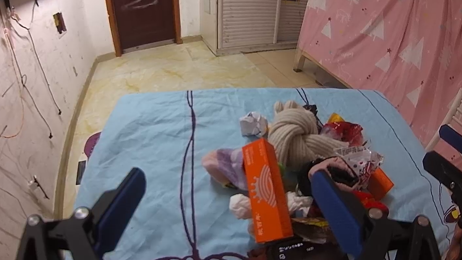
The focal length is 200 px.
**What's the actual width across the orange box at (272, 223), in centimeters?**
About 2.9 cm across.

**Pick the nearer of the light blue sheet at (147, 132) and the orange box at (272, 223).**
The orange box is in front.

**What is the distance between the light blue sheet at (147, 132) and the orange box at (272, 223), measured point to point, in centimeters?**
Best guess: 21.3 cm.

